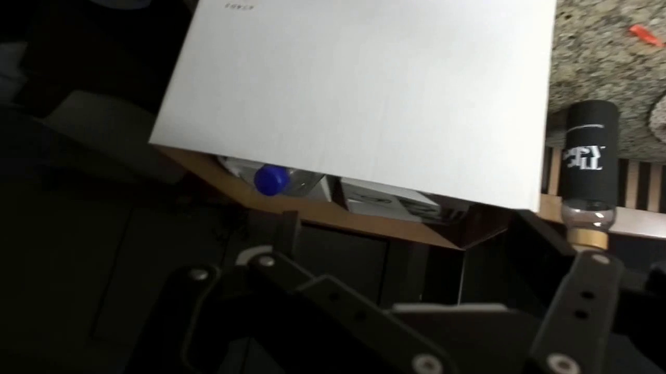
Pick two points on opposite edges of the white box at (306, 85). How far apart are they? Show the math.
Physical size ≈ 38.3 cm
Opposite edges: (172, 75), (545, 105)
Size in the image = √((545 - 172)² + (105 - 75)²) = 374 px
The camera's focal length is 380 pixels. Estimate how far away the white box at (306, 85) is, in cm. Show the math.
Depth = focal length · physical size / size in the image = 380 · 38.3 / 374 = 38.9 cm
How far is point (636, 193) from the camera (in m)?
0.753
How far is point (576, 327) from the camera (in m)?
0.081
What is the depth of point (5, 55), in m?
2.273
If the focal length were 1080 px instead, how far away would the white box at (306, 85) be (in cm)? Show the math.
Depth = focal length · physical size / size in the image = 1080 · 38.3 / 374 = 110.6 cm
